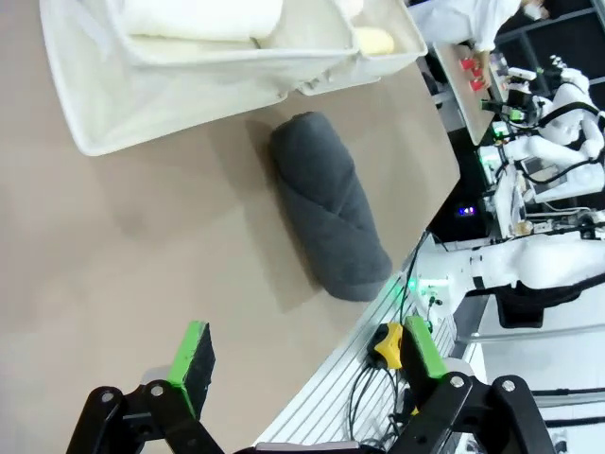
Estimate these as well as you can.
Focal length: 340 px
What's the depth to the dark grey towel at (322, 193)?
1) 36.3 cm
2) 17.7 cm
1
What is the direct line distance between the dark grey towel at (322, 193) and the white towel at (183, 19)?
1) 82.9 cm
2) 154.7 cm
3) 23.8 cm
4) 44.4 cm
3
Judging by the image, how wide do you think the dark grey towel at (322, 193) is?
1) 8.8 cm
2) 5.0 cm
1
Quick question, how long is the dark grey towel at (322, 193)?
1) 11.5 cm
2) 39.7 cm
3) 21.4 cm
3
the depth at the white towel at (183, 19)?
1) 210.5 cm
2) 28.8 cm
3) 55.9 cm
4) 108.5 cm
2
